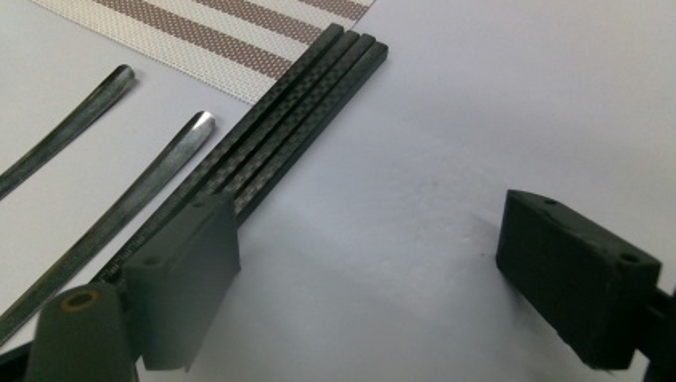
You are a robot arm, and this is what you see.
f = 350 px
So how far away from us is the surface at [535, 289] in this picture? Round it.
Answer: Looks like 8 cm.
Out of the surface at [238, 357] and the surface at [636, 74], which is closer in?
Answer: The surface at [238, 357], it seems.
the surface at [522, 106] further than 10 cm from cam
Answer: yes
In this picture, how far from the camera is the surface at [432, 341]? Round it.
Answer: Roughly 9 cm.
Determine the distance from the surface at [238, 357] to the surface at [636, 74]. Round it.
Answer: About 17 cm, straight-line.
